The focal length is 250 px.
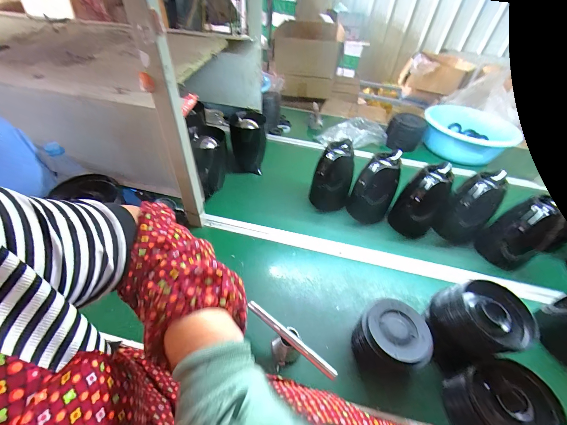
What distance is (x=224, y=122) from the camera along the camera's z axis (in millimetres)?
1164

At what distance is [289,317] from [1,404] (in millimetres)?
478

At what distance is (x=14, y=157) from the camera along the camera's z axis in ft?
1.689

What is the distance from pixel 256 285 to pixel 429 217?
551 mm

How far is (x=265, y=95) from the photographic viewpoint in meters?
1.137

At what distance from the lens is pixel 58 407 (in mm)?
176

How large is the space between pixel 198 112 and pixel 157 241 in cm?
79.4

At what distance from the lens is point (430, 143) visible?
1.110 metres

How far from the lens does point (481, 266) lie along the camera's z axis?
726 millimetres

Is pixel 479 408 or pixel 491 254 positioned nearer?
pixel 479 408

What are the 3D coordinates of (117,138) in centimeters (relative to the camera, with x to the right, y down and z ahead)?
(-41.8, -18.7, 62.6)

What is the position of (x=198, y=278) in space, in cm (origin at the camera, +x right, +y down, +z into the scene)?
(-8.7, 6.8, 25.5)

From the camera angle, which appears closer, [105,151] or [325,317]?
[325,317]

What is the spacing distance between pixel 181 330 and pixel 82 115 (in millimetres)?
641

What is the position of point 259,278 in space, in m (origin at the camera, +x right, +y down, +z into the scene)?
(-0.059, 0.166, 0.619)

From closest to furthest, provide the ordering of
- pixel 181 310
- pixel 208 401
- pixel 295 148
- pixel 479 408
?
pixel 208 401 < pixel 181 310 < pixel 479 408 < pixel 295 148

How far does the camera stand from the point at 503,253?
0.669 metres

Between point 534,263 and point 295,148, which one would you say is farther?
point 295,148

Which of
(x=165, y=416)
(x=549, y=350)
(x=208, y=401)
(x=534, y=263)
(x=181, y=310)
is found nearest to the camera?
(x=208, y=401)

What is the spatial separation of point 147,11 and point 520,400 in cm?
87.7

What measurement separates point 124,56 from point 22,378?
800mm

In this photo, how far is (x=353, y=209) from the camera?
83.9 cm

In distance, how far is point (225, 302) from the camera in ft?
0.853
